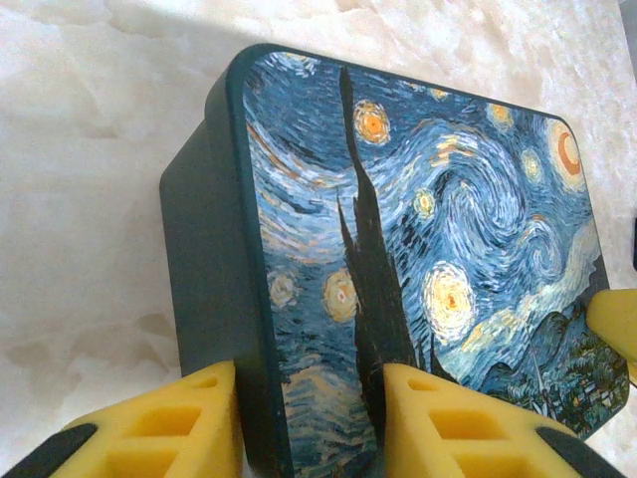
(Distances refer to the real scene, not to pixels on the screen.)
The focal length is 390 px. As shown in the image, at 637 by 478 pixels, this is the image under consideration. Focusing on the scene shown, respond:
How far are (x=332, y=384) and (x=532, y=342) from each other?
8.5 cm

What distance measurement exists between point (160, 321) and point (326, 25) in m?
0.17

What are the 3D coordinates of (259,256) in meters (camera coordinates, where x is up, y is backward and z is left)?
(-0.003, -0.080, 0.011)

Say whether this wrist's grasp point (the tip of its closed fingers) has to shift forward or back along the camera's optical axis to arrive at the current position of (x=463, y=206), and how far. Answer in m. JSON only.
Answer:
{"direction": "forward", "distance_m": 0.027}

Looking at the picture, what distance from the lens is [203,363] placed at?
111 millimetres

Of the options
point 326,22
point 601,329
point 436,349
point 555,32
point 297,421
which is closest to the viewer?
point 297,421

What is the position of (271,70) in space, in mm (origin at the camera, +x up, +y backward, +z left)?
(39, -89, 9)

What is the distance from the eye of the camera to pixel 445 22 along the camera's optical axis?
0.901 feet

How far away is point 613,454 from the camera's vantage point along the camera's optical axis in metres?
0.30

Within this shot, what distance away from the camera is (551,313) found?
14.1 centimetres

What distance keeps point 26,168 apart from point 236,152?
86 millimetres

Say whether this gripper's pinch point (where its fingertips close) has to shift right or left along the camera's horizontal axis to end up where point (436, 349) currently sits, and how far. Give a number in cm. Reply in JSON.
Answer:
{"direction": "right", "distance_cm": 3.2}

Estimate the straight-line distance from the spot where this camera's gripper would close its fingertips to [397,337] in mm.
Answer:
23

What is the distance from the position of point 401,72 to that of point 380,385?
20.4 cm

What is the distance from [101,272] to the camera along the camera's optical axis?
0.427 ft

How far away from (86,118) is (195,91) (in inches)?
1.73

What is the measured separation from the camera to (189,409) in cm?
7.1

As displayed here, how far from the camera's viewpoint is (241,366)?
3.39 inches

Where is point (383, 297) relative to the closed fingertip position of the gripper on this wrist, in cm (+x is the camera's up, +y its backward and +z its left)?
(2.1, -0.3, -1.7)

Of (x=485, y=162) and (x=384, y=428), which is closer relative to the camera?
(x=384, y=428)

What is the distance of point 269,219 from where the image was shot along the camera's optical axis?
8.2 centimetres

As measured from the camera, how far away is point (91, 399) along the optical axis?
0.401 ft

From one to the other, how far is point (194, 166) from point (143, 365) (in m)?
0.07

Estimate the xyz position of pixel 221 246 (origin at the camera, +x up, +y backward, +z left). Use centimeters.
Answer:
(-0.1, -9.1, 2.1)

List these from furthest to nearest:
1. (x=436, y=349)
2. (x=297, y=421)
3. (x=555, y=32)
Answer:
(x=555, y=32) > (x=436, y=349) > (x=297, y=421)

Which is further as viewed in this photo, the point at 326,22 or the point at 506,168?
the point at 326,22

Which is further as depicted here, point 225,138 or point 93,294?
point 93,294
